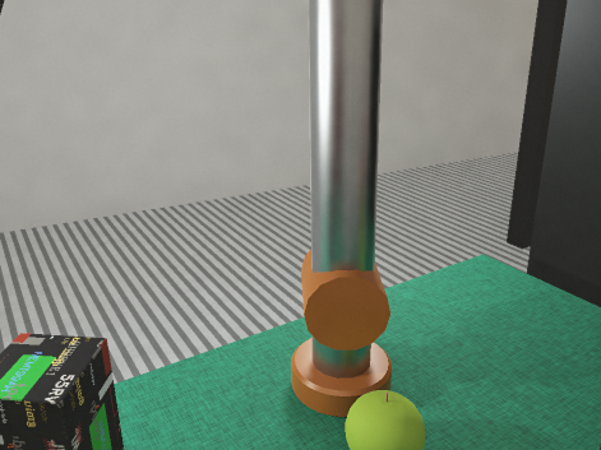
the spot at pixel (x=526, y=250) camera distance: 96 in
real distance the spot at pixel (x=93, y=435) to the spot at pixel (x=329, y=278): 10 in
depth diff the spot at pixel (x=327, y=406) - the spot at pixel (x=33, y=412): 10 in
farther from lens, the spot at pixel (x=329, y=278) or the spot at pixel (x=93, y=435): The spot at pixel (x=329, y=278)
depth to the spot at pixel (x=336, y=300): 22 in
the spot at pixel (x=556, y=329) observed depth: 30 in
